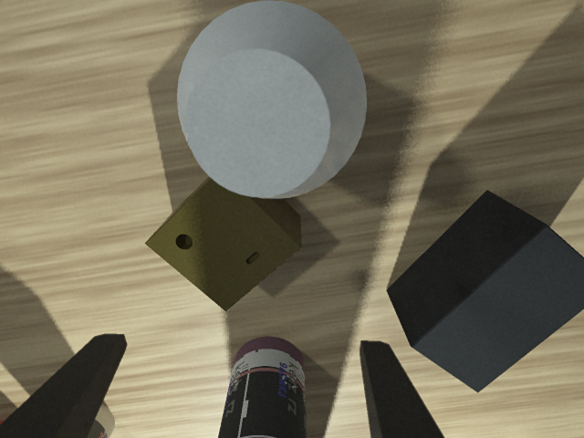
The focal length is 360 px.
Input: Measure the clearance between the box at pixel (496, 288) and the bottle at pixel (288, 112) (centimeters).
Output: 11.8
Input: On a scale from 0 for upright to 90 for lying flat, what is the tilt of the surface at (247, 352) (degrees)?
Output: 1
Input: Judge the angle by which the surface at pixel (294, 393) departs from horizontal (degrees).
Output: 90
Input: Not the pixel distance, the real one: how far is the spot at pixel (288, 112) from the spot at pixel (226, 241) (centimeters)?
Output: 14.6
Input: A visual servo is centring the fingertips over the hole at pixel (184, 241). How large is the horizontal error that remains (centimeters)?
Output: 5.4
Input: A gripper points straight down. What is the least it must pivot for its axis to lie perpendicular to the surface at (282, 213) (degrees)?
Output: 90
